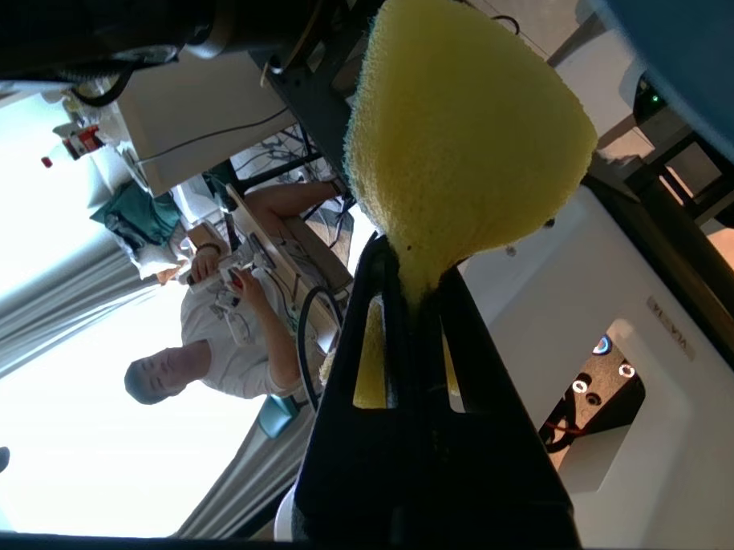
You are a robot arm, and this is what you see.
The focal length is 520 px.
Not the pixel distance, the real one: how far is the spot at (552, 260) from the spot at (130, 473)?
Looks like 4007 millimeters.
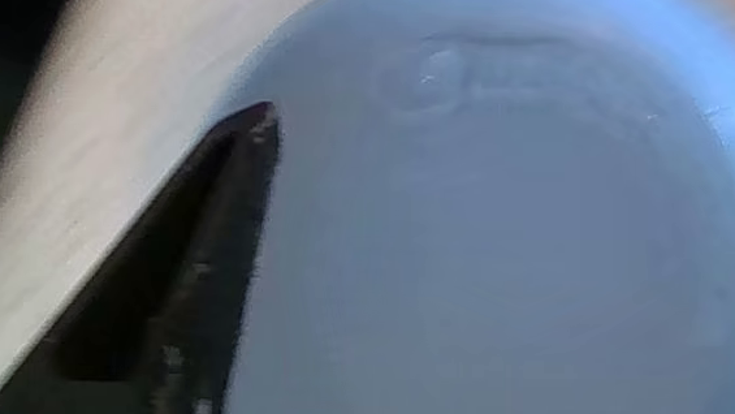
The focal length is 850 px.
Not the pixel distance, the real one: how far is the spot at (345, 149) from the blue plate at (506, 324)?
Looks like 76 millimeters.
